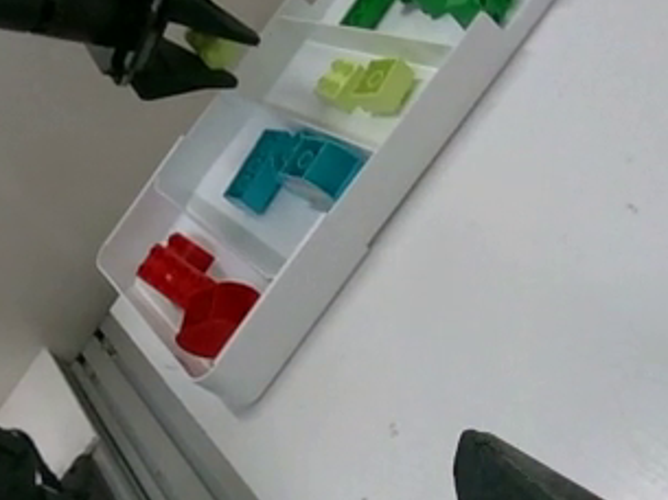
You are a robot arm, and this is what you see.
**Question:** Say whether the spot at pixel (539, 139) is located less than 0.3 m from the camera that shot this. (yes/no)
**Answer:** No

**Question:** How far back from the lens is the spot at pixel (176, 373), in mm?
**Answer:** Around 632 mm.

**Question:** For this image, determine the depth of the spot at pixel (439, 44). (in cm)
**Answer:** It's 57.9 cm away.

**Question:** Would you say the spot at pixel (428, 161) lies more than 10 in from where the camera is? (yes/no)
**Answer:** Yes

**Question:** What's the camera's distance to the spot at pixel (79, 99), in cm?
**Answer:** Roughly 76.7 cm.

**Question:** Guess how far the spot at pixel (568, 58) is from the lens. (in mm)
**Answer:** It's about 525 mm away.

